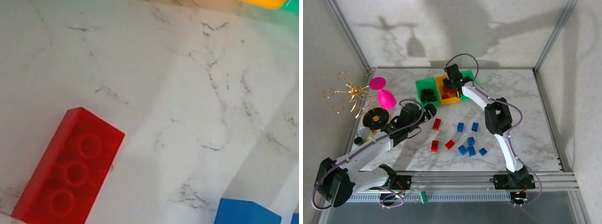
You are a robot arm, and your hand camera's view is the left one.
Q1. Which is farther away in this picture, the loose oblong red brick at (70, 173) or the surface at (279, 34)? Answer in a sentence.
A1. From the camera's viewpoint, the farther of the loose oblong red brick at (70, 173) and the surface at (279, 34) is the surface at (279, 34).

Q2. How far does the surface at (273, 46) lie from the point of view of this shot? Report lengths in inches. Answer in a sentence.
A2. From the lens, the surface at (273, 46) is about 14.4 inches away.

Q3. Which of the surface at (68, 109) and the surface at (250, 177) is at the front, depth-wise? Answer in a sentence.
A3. In this photo, of the surface at (68, 109) and the surface at (250, 177), the one closer to the camera is the surface at (68, 109).

